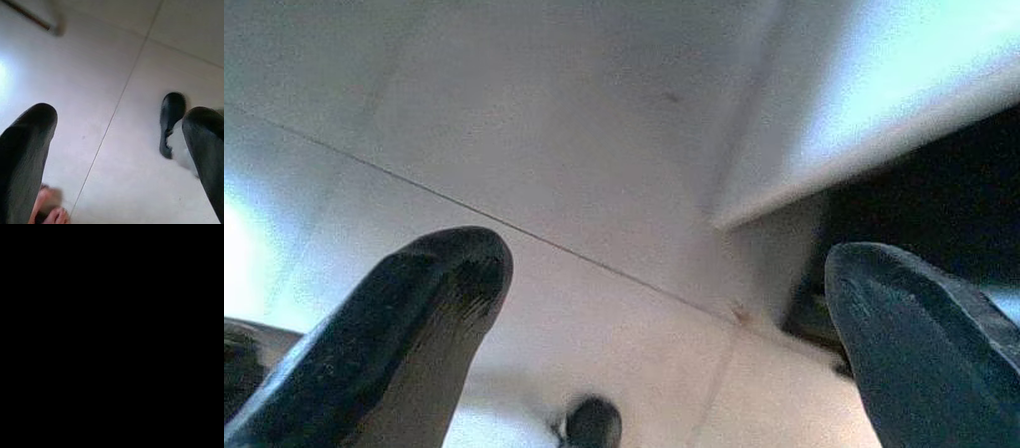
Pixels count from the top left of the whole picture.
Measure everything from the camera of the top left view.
How far off is the black shoe at pixel (170, 121) from whoever took this picture?
57.5 centimetres.
How far off is the point at (108, 30) from whoever took this picture?
61.7 centimetres.
How far off is the point at (174, 179) from whoever took this picture?
64.2 centimetres.
